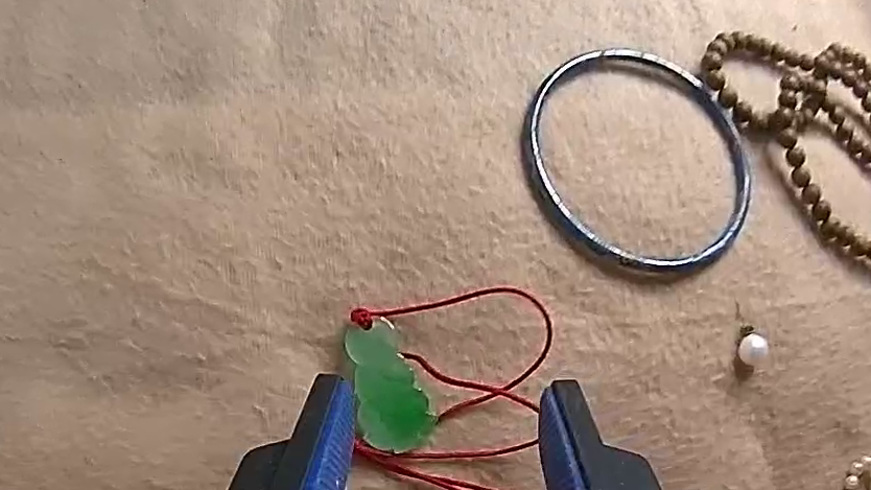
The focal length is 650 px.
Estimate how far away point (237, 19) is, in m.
0.166
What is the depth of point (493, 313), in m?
0.153
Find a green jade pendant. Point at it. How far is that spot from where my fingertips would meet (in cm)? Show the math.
Where the fingertips would meet: at (441, 402), depth ≈ 13.1 cm
Green jade pendant: at (396, 415), depth ≈ 13.9 cm
Ahead = object depth - fingertip depth = 13.9 - 13.1 = 0.8 cm
Right of the fingertips ≈ -1.0 cm
Down from the fingertips ≈ 0.5 cm
Total distance = √(ahead² + right² + down²) = √(0.8² + (-1.0)² + 0.5²) = 1.4 cm
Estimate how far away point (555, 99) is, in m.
0.176
